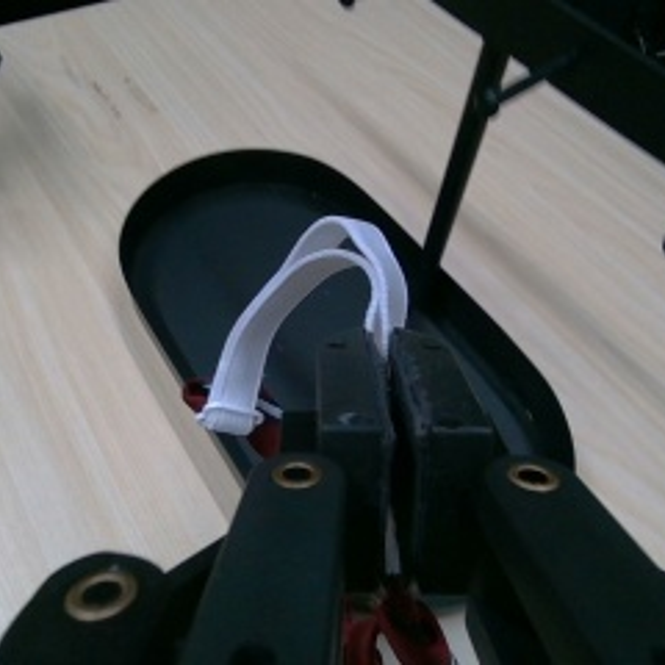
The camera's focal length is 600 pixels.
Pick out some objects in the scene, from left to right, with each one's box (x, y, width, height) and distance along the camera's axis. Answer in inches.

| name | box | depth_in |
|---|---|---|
| black oval tray | [119, 150, 455, 318] | 14.9 |
| black metal stand | [416, 44, 160, 252] | 11.7 |

